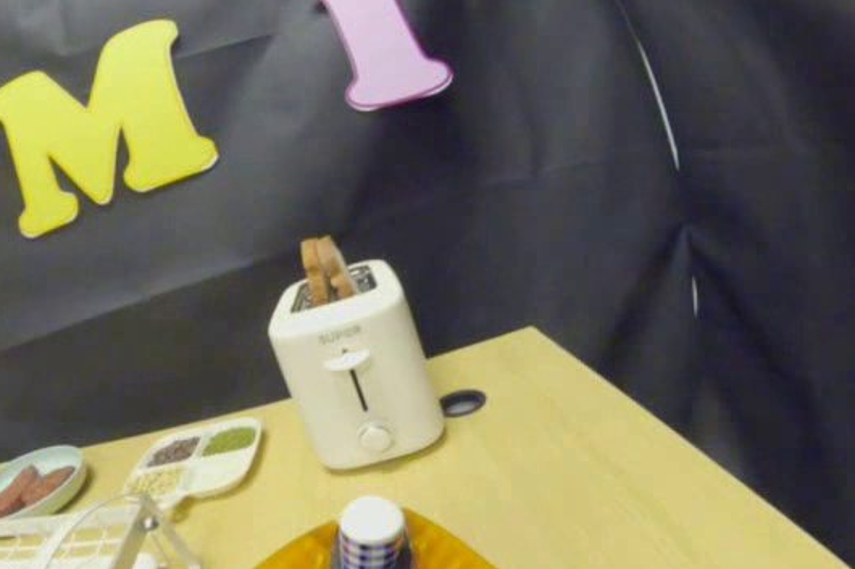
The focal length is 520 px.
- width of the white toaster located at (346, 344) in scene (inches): 4.7
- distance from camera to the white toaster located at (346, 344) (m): 0.416
